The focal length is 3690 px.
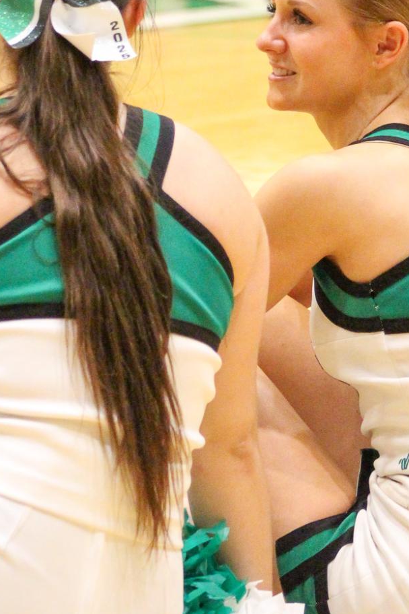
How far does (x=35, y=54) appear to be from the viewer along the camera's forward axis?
3.52m

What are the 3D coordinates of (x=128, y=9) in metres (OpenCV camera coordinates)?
(-0.08, -0.30, 3.68)

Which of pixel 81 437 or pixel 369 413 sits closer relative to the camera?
pixel 81 437

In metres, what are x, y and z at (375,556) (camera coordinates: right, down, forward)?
(0.18, 0.27, 3.99)

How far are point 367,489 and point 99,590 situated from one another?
83 centimetres

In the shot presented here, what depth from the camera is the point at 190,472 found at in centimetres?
391

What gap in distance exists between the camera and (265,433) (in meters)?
4.28

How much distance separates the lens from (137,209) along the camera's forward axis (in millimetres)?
3437

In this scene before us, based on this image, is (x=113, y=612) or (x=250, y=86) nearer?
(x=113, y=612)

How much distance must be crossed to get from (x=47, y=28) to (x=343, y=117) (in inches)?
35.7

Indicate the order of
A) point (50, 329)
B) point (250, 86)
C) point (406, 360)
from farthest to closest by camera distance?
point (250, 86) → point (406, 360) → point (50, 329)

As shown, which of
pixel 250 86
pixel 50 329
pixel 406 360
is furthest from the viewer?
pixel 250 86

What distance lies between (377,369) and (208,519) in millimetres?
247

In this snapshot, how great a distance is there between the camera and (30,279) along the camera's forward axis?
3359 millimetres

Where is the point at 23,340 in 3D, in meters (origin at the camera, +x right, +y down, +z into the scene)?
(-0.16, 0.03, 3.35)

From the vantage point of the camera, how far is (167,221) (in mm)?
3493

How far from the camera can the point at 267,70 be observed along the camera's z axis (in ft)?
40.1

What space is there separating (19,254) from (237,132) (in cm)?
725

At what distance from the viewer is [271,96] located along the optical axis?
14.3ft

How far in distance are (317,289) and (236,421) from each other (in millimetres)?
345

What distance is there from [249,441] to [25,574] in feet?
2.08

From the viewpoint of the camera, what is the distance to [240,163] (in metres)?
9.70

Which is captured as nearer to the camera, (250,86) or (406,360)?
(406,360)
